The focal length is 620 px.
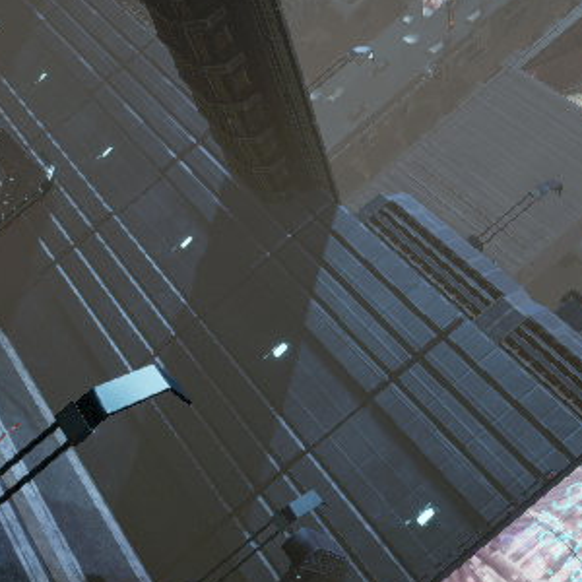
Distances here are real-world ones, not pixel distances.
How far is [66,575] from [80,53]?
2289 cm

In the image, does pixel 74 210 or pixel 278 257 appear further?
pixel 74 210

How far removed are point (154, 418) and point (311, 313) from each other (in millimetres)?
5995

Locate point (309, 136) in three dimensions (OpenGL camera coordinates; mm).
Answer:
(535, 4536, -19833)

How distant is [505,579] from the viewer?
49.0 ft

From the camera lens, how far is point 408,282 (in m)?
19.2

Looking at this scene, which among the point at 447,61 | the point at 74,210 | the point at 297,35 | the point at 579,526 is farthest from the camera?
the point at 297,35

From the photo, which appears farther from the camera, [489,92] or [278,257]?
[489,92]

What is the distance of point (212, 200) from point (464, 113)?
1872cm

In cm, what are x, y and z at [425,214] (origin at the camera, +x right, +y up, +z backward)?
(443, 236, -2122)

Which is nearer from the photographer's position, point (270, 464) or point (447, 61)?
point (270, 464)

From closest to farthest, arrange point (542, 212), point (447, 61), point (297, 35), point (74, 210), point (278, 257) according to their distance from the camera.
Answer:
point (278, 257) < point (74, 210) < point (542, 212) < point (447, 61) < point (297, 35)

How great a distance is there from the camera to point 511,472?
15890mm

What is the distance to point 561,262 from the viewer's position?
111 feet

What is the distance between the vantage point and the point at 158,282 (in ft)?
71.1

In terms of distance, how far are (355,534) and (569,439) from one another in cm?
608

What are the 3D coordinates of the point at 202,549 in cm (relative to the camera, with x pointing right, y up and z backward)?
(-257, -758, -1711)

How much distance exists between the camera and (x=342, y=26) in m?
44.4

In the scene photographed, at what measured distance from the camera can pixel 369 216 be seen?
834 inches

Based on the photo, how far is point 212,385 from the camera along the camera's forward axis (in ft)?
63.4

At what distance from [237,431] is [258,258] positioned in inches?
234

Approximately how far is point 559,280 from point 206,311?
20569 millimetres

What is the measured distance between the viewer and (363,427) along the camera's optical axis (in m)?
17.6
